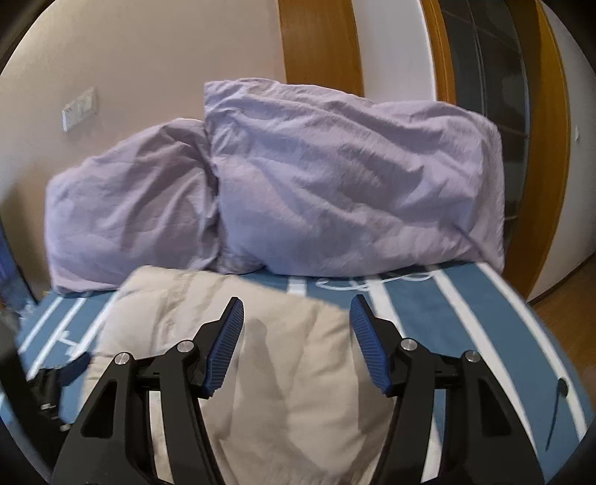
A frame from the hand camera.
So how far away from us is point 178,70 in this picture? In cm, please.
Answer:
35.4cm.
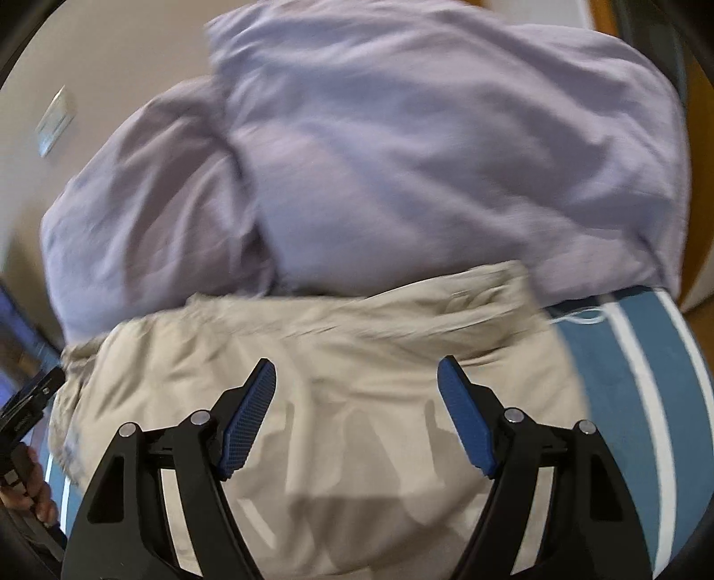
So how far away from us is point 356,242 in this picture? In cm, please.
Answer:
22.1cm.
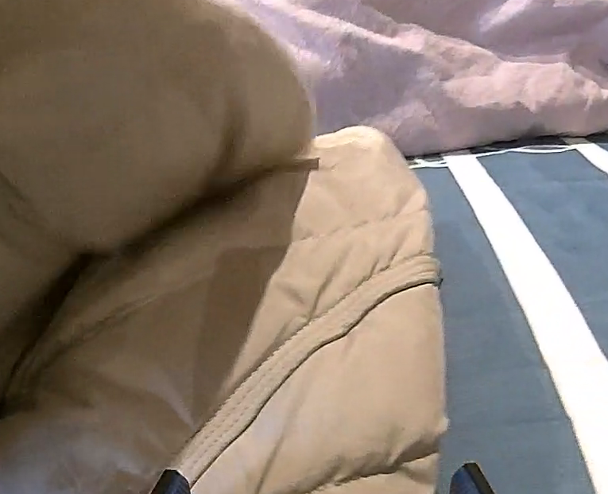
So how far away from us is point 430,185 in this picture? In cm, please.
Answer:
39.0cm.
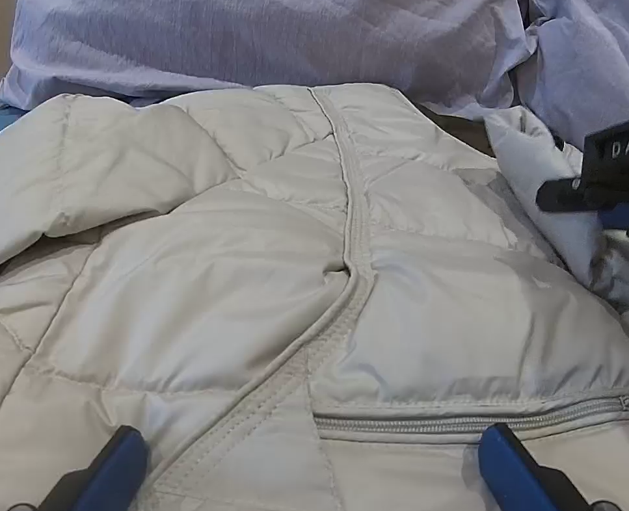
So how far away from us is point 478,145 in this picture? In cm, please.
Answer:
33.7cm.
